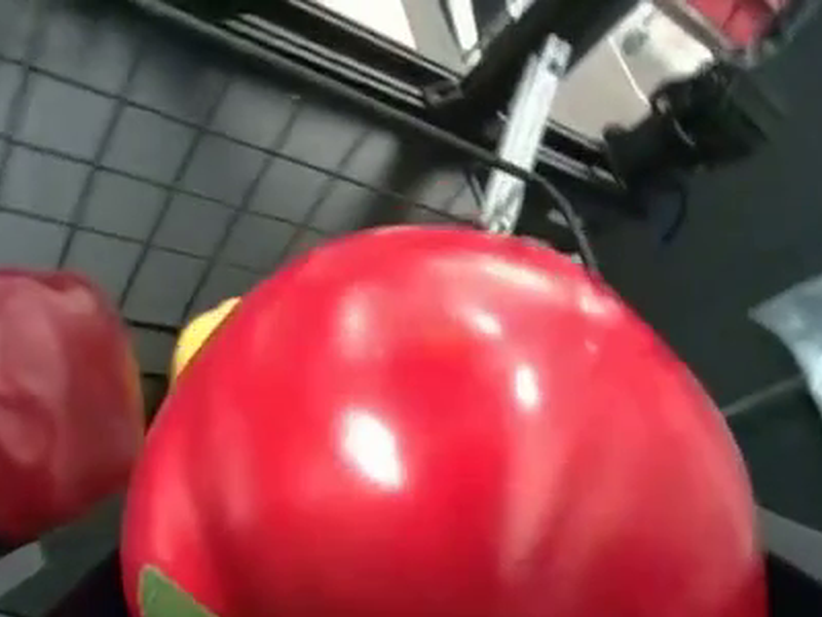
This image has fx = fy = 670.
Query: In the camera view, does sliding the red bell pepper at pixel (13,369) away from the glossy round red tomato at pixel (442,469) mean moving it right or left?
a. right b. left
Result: b
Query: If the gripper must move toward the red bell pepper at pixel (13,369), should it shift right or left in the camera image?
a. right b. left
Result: b
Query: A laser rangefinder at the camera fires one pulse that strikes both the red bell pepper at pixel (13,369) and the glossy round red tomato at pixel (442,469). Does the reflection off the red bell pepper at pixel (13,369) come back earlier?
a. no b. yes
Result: a
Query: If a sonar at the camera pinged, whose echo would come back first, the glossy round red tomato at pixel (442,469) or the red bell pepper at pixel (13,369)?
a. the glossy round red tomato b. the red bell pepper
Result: a
